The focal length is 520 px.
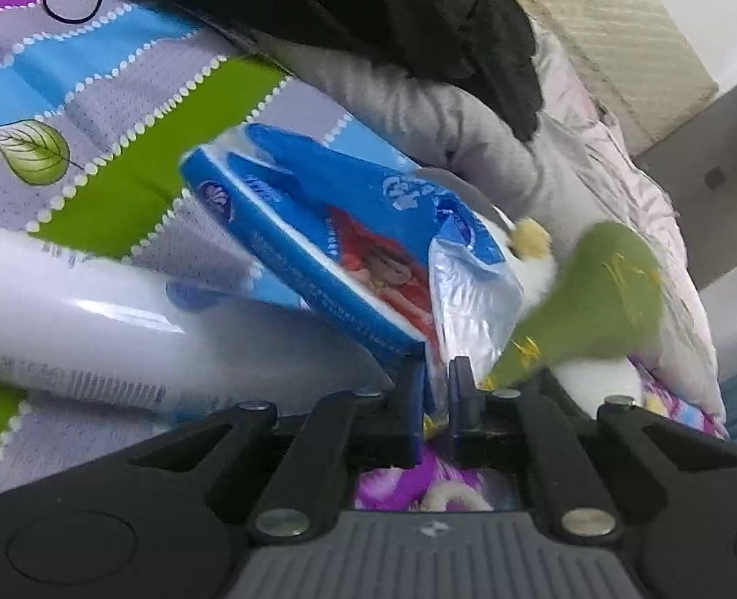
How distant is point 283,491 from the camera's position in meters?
0.072

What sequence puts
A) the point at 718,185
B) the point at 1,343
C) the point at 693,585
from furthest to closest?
the point at 718,185
the point at 1,343
the point at 693,585

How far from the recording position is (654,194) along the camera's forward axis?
3.751 feet

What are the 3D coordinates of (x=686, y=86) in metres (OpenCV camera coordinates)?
(1.203, -0.800, 1.583)

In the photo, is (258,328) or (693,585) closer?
(693,585)

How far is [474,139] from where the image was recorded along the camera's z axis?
0.466 meters

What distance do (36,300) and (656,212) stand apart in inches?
50.85

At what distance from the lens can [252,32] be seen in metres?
0.388

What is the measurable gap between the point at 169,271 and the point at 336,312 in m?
0.132

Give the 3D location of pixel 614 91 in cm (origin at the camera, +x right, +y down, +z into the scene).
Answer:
(89.4, -75.7, 163.6)

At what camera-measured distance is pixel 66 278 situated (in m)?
0.172

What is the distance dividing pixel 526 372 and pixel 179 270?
7.62 inches

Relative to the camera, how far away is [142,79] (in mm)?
301

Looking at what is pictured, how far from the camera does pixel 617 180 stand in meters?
0.948

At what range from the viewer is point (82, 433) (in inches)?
7.63

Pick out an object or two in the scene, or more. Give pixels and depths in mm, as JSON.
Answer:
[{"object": "flowered quilt", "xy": [23, 56], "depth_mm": 235}, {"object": "blue tissue pack", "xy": [362, 243], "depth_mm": 175}, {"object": "white spray bottle", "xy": [113, 326], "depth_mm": 179}]

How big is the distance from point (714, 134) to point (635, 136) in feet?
1.253
